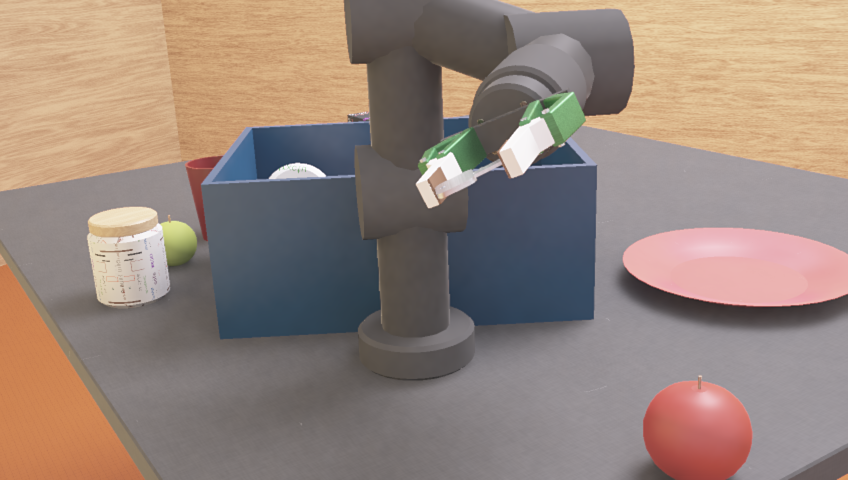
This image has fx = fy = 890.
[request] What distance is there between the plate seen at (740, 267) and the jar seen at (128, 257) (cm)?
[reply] 72.2 cm
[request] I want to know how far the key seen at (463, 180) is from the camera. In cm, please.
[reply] 52.8 cm
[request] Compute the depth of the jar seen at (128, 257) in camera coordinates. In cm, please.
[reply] 101.8 cm
